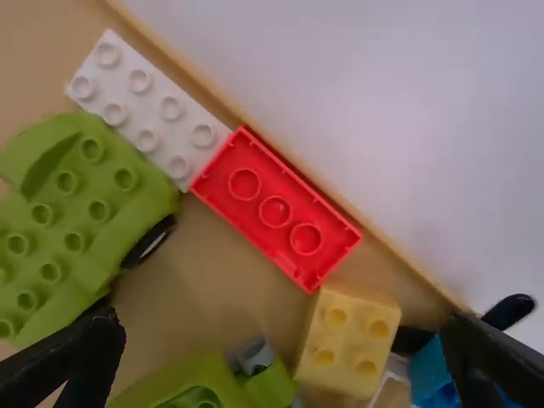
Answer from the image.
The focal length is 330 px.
In this image, the depth of pixel 461,240 is roughly 143 mm.
The distance between the lens and pixel 274,347 is 153 mm.
The range from the camera to pixel 97,375 is 84 mm.
In camera coordinates, pixel 62,306 has a depth of 129 mm.
Looking through the camera, pixel 90,376 is about 82 mm away.
